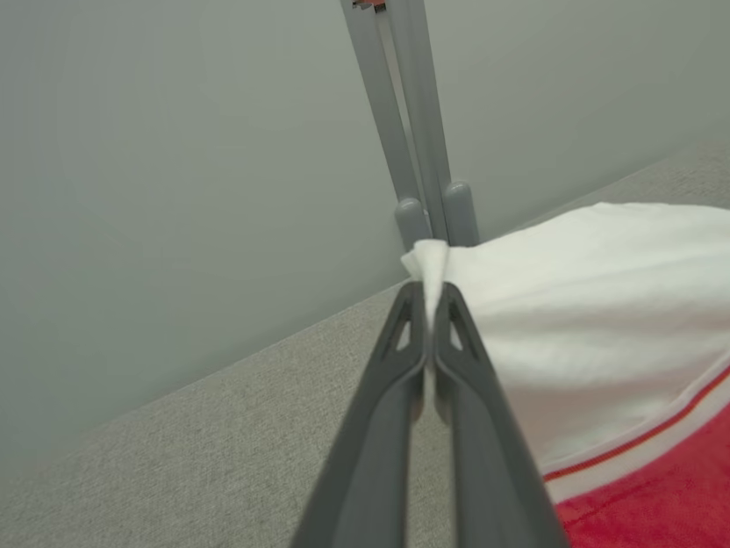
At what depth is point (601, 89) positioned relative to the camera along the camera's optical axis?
0.539 m

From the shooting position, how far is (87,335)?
552mm

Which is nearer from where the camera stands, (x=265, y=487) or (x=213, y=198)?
(x=265, y=487)

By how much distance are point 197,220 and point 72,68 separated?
0.176m

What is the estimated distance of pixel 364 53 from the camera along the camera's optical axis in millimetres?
444

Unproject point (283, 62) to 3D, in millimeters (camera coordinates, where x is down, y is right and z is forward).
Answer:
(-207, -79, 430)

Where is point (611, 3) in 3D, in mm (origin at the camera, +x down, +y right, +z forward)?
(-321, 291, 472)

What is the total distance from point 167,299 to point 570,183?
58.2cm

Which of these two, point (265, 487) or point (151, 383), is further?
point (151, 383)

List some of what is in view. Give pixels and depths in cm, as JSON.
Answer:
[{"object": "metal post", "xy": [425, 103], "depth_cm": 49.1}]

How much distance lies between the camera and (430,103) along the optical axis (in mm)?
492

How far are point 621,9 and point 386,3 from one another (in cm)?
29.6

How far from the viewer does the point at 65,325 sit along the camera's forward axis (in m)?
0.535

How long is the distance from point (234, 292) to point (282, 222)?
0.382 ft

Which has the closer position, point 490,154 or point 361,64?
point 361,64

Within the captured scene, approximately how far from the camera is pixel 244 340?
630mm

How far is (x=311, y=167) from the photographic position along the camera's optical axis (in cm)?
50.4

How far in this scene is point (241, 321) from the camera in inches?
24.03
